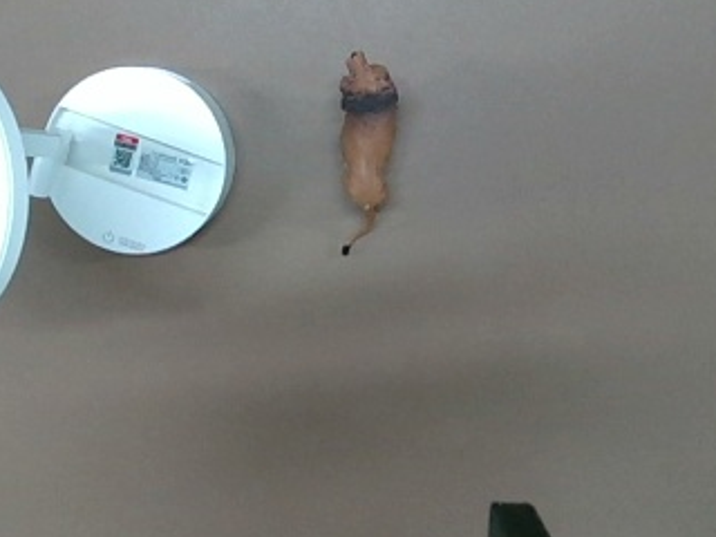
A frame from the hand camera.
Pixel (x=189, y=229) — depth, in mm?
536 mm.
Range to pixel (x=7, y=513), in mm?
608 mm.
What depth would a depth sensor at the camera report for pixel (x=596, y=90), in mm?
546 mm.
what depth is pixel (x=670, y=424) at
Report lengths in mm.
589 mm.
So how far is pixel (x=708, y=10) from pixel (x=7, y=513), in mm?
573 mm.
In the actual world, pixel (x=540, y=151) is how far from pixel (x=596, y=90), in mm?
51 mm.
What's the camera depth reading for pixel (x=540, y=151), in mm?
554 mm.
